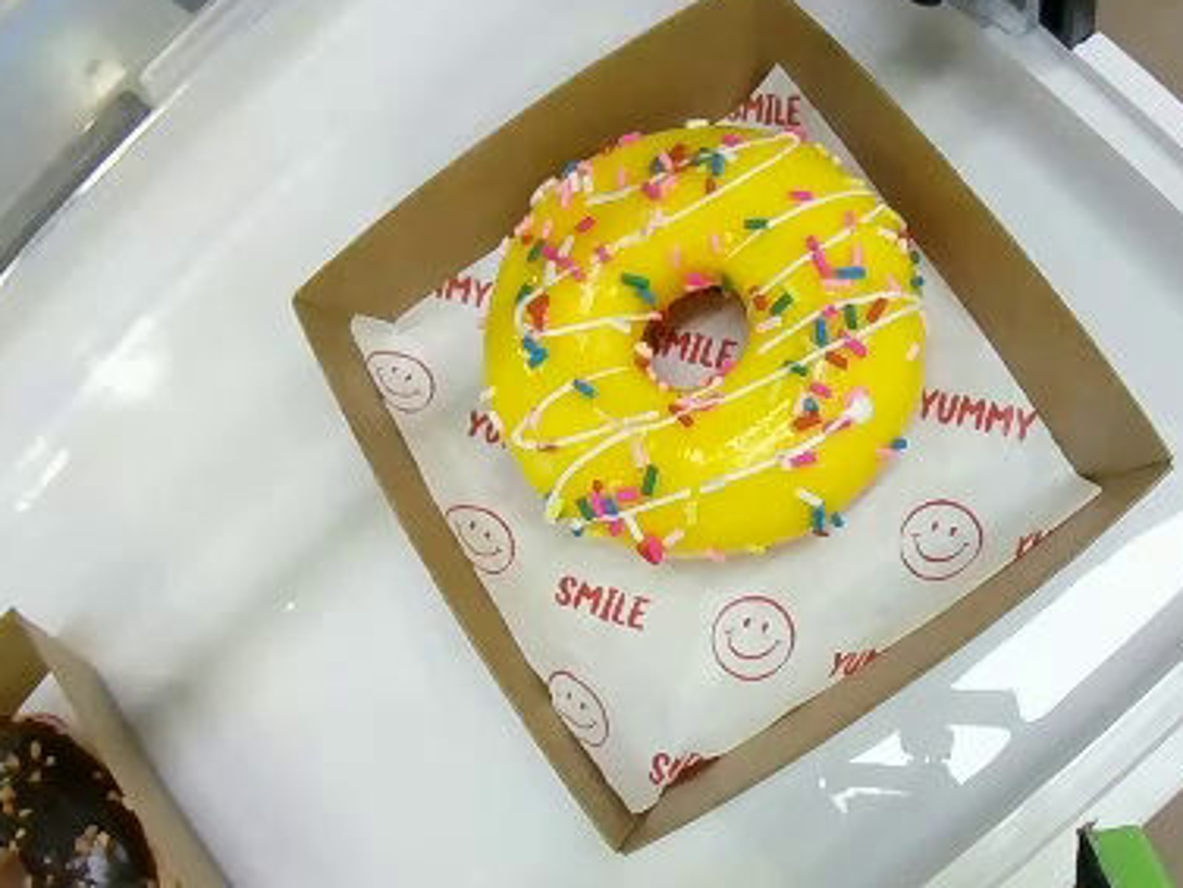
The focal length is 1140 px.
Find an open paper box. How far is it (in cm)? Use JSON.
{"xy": [754, 651], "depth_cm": 24.1}
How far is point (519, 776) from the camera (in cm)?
24.4
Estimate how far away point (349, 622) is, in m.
0.255
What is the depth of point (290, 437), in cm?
26.4
